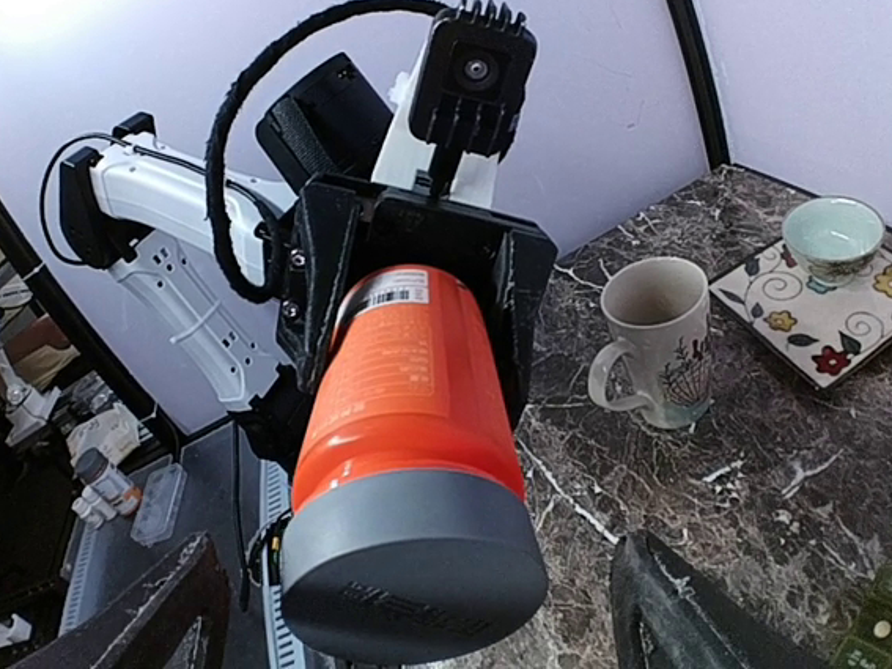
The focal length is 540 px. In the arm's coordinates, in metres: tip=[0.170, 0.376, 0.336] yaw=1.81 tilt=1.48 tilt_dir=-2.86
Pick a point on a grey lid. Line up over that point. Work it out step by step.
Grey lid: at (412, 567)
Where the gripper would land: (420, 565)
Offset right in the image ≈ 0.003 m
Offset up in the image ≈ -0.006 m
Image right, in the arm's axes = (cos(yaw), sin(yaw)) = (cos(1.81), sin(1.81)) = (-0.237, 0.972)
Image up, in the arm's axes = (-sin(yaw), cos(yaw)) = (-0.972, -0.237)
Move = offset right × image right + offset up × image up = 0.003 × (-0.237, 0.972) + (-0.006) × (-0.972, -0.237) = (0.005, 0.004) m
Target = tip + move = (0.170, 0.376) + (0.005, 0.004) = (0.175, 0.380) m
Distance to move = √(0.005² + 0.004²) = 0.006 m
Lined up already (within 0.02 m)? 0.006 < 0.02, so yes
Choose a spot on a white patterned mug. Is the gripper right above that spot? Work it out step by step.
White patterned mug: at (655, 303)
Where the gripper would land: (420, 565)
Offset right in the image ≈ 0.131 m
Offset up in the image ≈ 0.325 m
Image right, in the arm's axes = (cos(yaw), sin(yaw)) = (cos(1.81), sin(1.81)) = (-0.237, 0.972)
Image up, in the arm's axes = (-sin(yaw), cos(yaw)) = (-0.972, -0.237)
Move = offset right × image right + offset up × image up = 0.131 × (-0.237, 0.972) + 0.325 × (-0.972, -0.237) = (-0.347, 0.050) m
Target = tip + move = (0.170, 0.376) + (-0.347, 0.050) = (-0.177, 0.426) m
Distance to move = √((-0.347)² + 0.050²) = 0.351 m
Lined up (within 0.02 m)? 0.351 ≥ 0.02, so no
